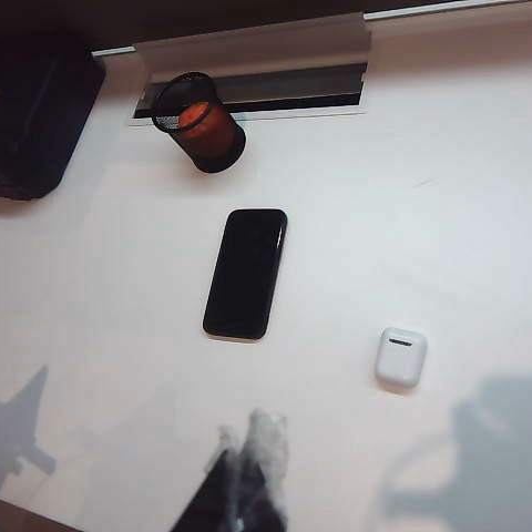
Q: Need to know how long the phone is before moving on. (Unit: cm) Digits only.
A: 16.2
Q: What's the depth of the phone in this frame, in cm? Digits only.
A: 58.6
